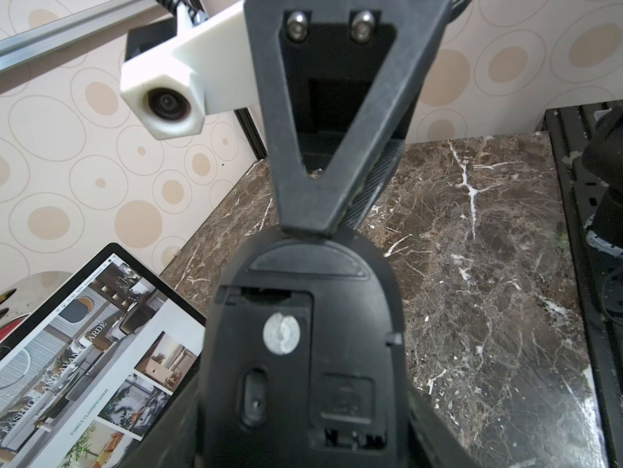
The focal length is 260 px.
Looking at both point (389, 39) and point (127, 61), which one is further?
point (127, 61)

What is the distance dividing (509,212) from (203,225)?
64.5 centimetres

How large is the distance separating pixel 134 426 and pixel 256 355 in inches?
14.80

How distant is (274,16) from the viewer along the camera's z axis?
83 mm

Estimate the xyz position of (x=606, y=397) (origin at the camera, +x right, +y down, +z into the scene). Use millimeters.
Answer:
(258, 134, 241)

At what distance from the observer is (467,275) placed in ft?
1.172

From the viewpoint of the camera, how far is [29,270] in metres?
0.439

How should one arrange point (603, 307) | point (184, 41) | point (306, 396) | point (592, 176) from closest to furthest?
point (306, 396) → point (184, 41) → point (603, 307) → point (592, 176)

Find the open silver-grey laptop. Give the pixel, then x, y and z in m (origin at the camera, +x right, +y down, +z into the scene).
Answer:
(69, 364), at (-0.267, 0.135, 0.275)

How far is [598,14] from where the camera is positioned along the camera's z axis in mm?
424

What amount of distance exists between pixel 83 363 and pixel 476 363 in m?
0.434

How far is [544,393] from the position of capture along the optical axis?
10.08 inches

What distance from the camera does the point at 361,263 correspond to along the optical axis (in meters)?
0.070

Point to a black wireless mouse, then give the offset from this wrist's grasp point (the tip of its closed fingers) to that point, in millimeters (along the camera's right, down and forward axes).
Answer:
(304, 344), offset (3, -24, -28)

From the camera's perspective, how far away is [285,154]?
0.079 metres

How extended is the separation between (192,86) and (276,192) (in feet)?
0.279

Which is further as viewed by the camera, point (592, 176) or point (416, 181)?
point (416, 181)

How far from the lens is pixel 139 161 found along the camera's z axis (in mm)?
580

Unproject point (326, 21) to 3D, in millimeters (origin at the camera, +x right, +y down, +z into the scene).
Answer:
(5, -62, 82)
